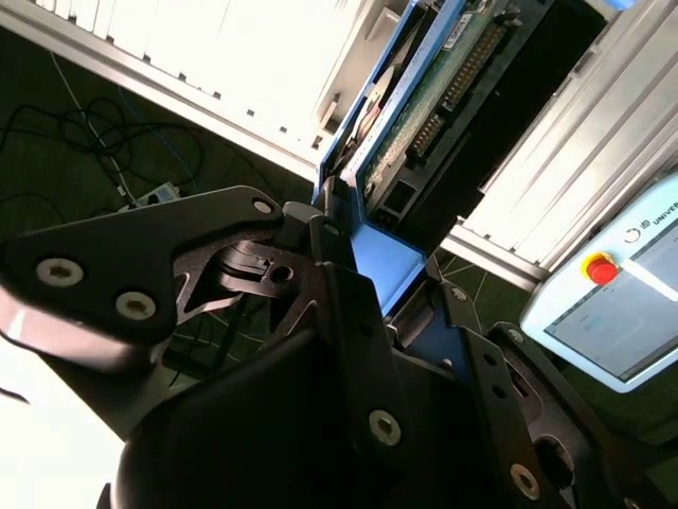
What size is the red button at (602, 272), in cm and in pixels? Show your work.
Real span ~ 3.1 cm
Endpoints: (591, 261), (611, 280)
Span in pixels = sqrt((611 - 591)**2 + (280 - 261)**2) = 28 px
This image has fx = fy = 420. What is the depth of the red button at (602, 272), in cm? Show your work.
Depth = focal length * real span / span in pixels = 420 * 3.1 / 28 = 46.5 cm
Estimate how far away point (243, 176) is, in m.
1.371
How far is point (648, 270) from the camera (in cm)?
49.7
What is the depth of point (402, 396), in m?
0.073
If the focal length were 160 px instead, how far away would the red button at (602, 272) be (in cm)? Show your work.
Depth = focal length * real span / span in pixels = 160 * 3.1 / 28 = 17.7 cm
